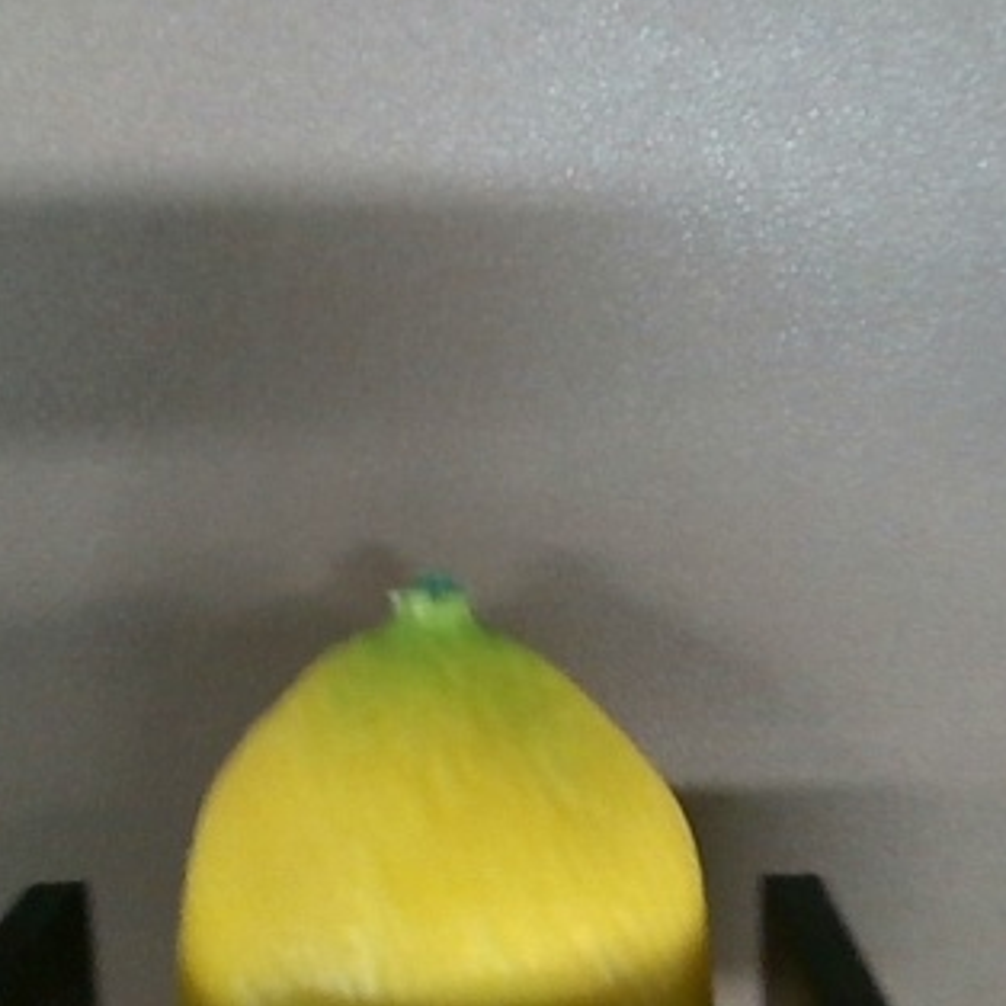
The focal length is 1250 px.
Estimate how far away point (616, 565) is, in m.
0.154
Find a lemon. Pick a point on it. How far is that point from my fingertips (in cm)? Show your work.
Where the fingertips would meet: pixel (429, 905), depth ≈ 16.4 cm
Lemon: pixel (443, 943), depth ≈ 11.4 cm
Ahead = object depth - fingertip depth = 11.4 - 16.4 = -5.0 cm
Right of the fingertips ≈ 0.5 cm
Down from the fingertips ≈ -1.4 cm
Total distance = √(ahead² + right² + down²) = √((-5.0)² + 0.5² + (-1.4)²) = 5.2 cm
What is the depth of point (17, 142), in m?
0.143
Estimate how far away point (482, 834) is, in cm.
12.1
